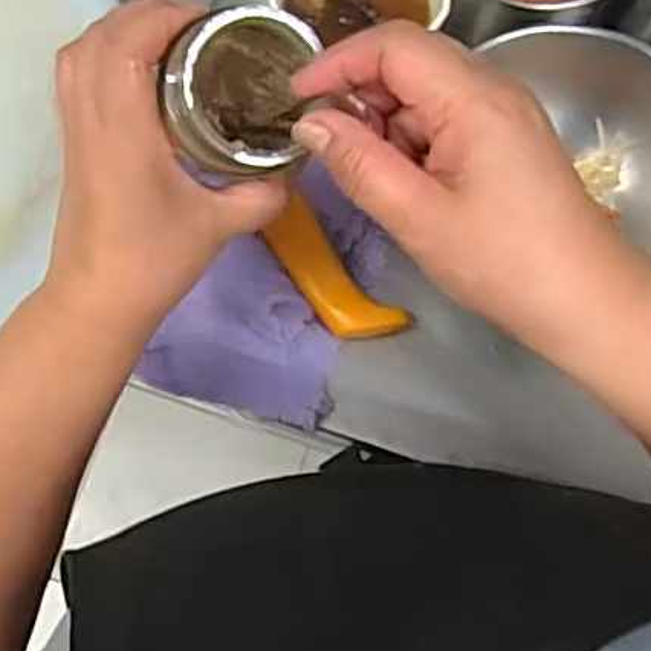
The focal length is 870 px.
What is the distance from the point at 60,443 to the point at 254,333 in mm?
152

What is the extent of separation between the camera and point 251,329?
48.6cm

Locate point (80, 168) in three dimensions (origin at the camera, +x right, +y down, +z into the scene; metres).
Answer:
(-0.099, -0.064, 0.346)

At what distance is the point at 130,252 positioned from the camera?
0.34m

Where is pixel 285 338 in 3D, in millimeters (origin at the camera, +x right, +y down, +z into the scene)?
(-22, 6, 477)

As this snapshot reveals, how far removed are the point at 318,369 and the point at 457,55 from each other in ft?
0.80

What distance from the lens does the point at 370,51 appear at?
11.14 inches

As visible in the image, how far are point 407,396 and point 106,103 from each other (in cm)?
24.9

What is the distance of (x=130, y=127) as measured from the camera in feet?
1.07

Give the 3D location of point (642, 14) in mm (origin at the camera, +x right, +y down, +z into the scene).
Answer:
(183, -181, 494)

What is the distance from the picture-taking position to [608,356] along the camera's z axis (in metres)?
0.29

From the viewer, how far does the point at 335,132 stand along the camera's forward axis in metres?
0.29

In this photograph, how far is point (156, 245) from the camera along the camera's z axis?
1.129 ft

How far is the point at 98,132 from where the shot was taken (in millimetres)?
332

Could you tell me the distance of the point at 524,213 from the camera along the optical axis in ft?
0.90
